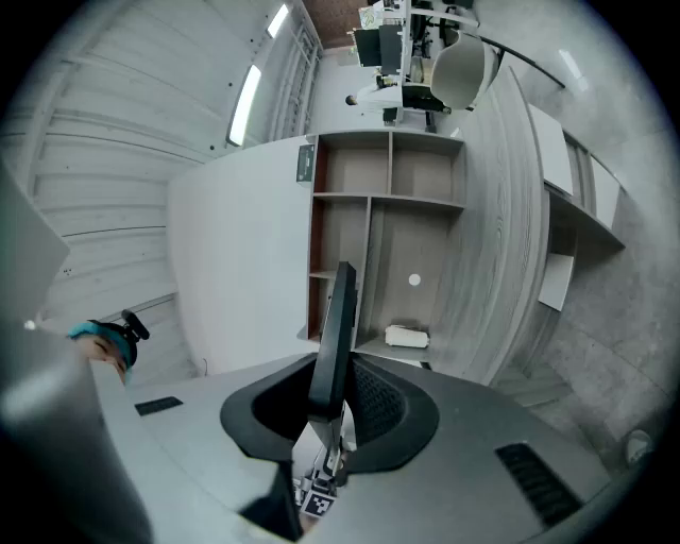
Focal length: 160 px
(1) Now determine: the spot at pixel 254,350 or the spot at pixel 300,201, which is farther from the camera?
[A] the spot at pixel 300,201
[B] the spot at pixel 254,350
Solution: [B]
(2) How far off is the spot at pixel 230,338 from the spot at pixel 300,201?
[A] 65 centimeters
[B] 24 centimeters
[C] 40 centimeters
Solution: [A]
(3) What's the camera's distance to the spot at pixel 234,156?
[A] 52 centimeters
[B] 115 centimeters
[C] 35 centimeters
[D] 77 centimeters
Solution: [A]
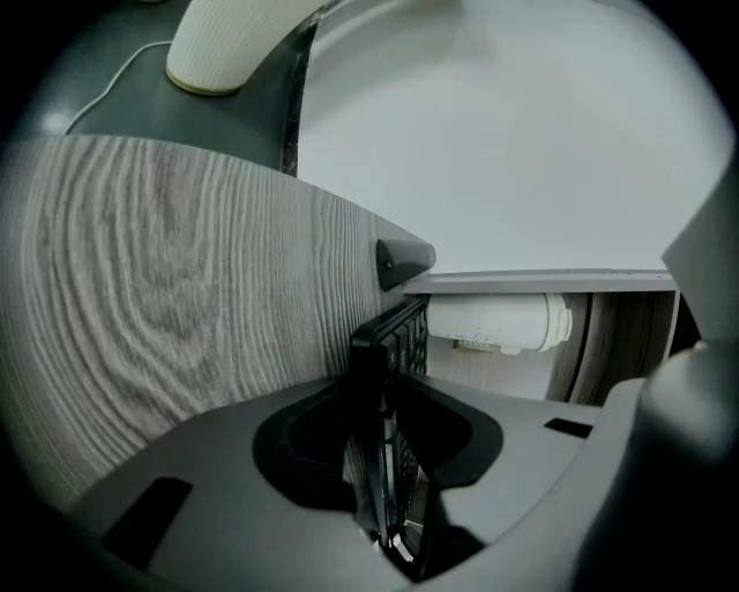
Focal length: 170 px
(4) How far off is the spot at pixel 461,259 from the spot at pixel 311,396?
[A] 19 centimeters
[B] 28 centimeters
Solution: [B]
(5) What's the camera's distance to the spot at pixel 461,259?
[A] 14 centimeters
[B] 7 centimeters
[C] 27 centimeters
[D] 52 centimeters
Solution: [C]
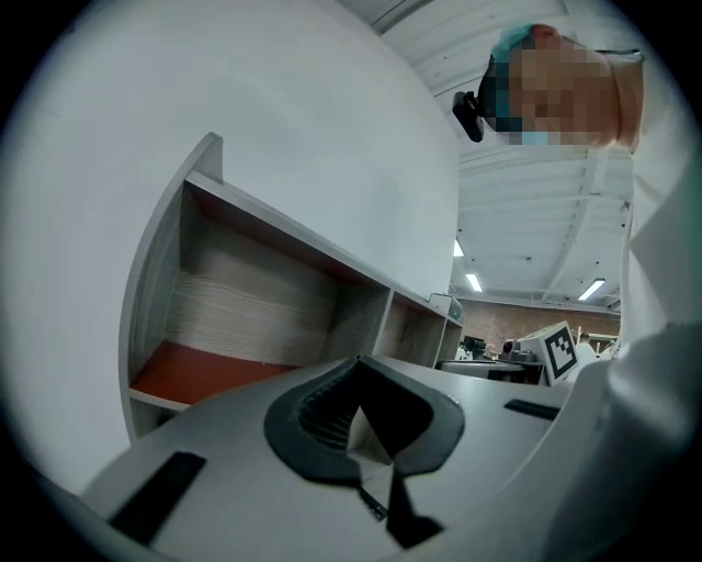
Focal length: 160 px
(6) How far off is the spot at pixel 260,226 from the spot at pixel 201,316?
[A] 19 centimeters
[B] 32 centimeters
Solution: [A]
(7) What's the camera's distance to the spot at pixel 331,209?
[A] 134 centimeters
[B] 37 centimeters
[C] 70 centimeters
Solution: [B]
